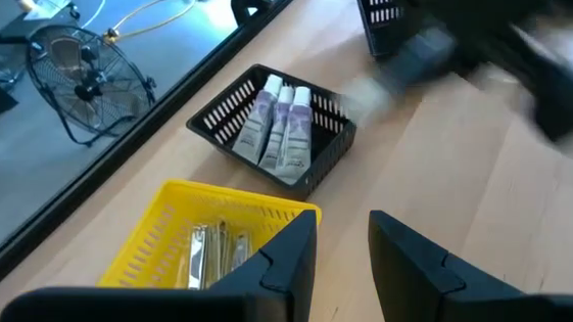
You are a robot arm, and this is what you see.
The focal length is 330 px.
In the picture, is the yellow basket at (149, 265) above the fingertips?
no
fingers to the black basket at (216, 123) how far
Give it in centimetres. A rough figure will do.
29 centimeters
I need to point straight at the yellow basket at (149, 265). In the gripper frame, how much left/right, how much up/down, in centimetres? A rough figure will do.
15 centimeters left; 12 centimeters down
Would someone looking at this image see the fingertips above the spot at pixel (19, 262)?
yes
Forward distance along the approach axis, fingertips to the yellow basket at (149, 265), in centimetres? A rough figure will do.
14 centimeters
